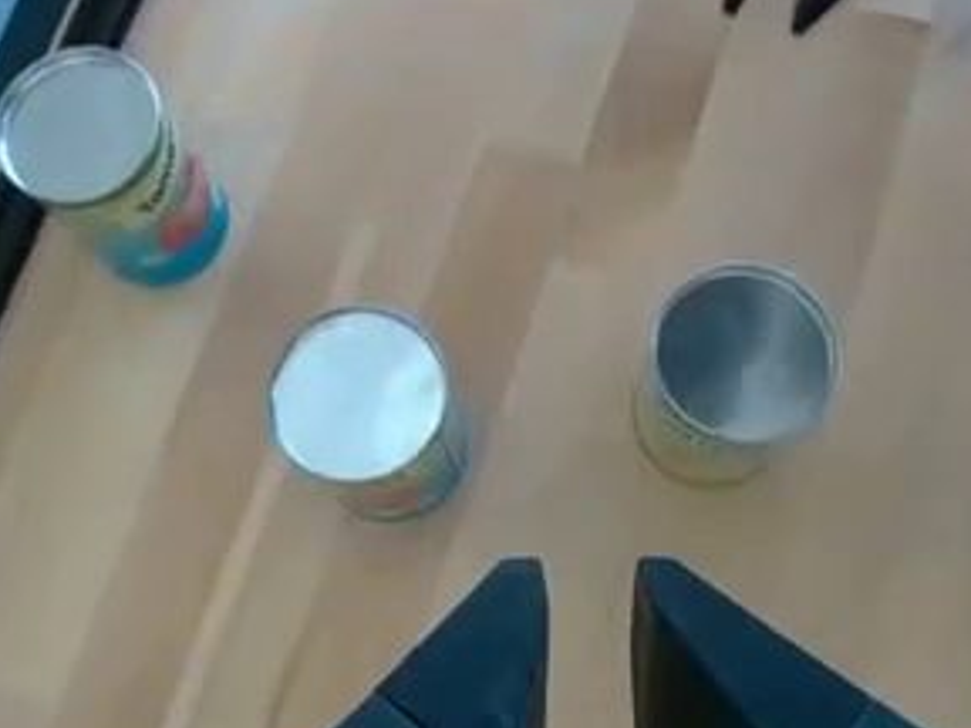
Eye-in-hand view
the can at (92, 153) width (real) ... 6.1 cm
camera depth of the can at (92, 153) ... 43.5 cm
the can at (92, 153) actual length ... 11.3 cm
